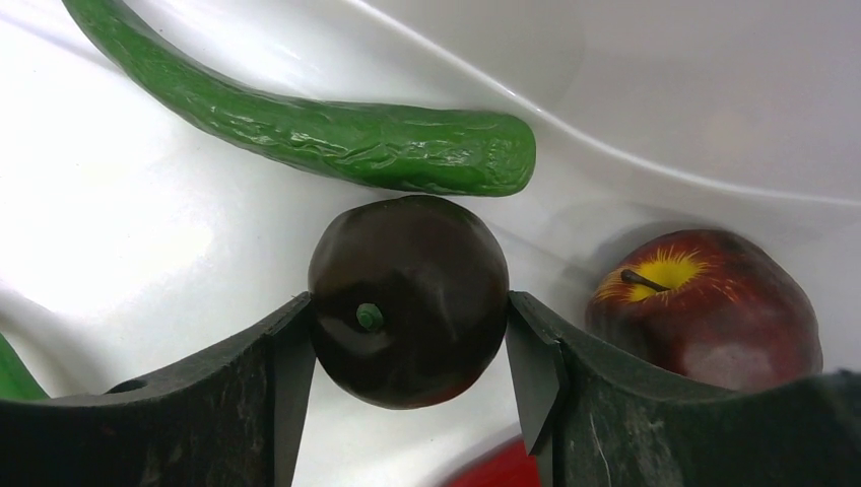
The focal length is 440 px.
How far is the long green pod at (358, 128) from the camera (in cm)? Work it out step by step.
Physical size ≈ 13.0 cm
Edges: (102, 53), (529, 178)
Size in the image = √((529 - 102)² + (178 - 53)²) = 445 px
Depth = focal length × physical size / size in the image = 440 × 13.0 / 445 = 12.9 cm
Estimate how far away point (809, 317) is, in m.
0.138
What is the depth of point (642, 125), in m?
0.167
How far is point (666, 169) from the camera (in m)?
0.176
